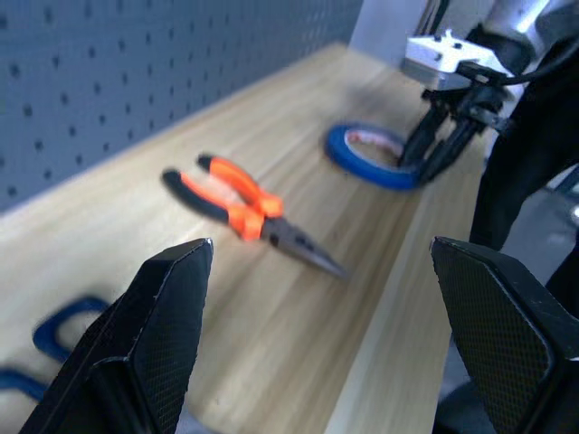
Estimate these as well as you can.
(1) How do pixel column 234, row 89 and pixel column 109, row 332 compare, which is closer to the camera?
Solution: Pixel column 109, row 332.
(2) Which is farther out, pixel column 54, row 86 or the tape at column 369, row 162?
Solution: The tape at column 369, row 162.
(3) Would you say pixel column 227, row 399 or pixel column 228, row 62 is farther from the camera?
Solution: Pixel column 228, row 62.
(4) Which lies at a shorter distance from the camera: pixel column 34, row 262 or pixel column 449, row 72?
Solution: Pixel column 34, row 262.
